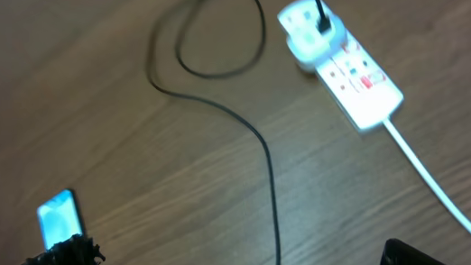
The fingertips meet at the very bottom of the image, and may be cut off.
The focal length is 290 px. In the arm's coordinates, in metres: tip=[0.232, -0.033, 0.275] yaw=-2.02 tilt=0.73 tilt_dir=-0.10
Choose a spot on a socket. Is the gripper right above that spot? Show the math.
Socket: pixel (350, 70)
Where the gripper would land: (308, 229)
Offset right in the image ≈ 0.063 m
Offset up in the image ≈ 0.191 m
Image right, in the arm's axes = (cos(yaw), sin(yaw)) = (cos(-2.02), sin(-2.02)) = (-0.434, -0.901)
Image up, in the arm's axes = (-sin(yaw), cos(yaw)) = (0.901, -0.434)
Move = offset right × image right + offset up × image up = 0.063 × (-0.434, -0.901) + 0.191 × (0.901, -0.434) = (0.145, -0.140) m
New position = tip + move = (0.232, -0.033) + (0.145, -0.140) = (0.377, -0.173) m
Distance to move = √(0.145² + (-0.140)²) = 0.202 m
Lined up (within 0.02 m)? 0.202 ≥ 0.02, so no
